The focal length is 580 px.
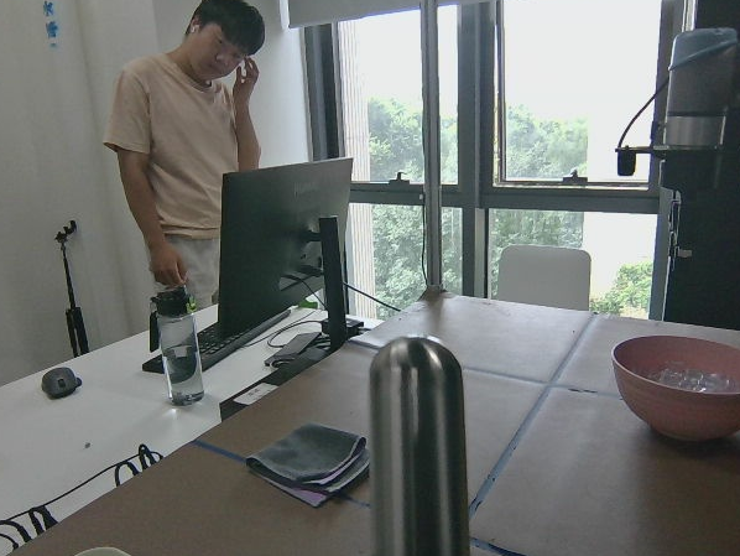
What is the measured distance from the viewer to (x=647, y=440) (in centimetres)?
76.0

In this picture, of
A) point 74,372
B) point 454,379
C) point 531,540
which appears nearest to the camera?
point 454,379

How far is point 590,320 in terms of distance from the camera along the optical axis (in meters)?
1.217

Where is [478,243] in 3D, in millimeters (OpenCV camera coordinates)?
(542, -173, 2872)

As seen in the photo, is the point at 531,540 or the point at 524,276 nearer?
the point at 531,540

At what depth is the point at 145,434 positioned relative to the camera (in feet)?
3.405

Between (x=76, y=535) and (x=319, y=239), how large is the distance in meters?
0.815

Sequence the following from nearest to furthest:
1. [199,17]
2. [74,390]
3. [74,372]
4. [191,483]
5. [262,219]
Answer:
1. [191,483]
2. [262,219]
3. [74,390]
4. [74,372]
5. [199,17]

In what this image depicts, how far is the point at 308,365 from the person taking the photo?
3.776ft

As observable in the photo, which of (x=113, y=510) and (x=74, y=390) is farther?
(x=74, y=390)

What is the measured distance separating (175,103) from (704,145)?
156.2 centimetres

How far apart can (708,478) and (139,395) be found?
3.339 ft

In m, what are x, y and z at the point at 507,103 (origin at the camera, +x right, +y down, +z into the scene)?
(0.645, -0.816, 2.690)

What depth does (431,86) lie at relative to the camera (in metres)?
1.346

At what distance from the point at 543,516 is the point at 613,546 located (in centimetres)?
7.5

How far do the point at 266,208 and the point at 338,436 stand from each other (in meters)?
0.523

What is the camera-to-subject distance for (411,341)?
131mm

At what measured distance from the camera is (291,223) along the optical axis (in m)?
1.227

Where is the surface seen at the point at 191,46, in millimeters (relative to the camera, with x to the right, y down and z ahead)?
(-556, -720, 1808)

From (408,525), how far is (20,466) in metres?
1.052

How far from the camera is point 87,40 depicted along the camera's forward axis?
228.7 centimetres

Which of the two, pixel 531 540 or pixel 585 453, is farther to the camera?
pixel 585 453

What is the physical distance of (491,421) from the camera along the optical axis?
0.828 metres
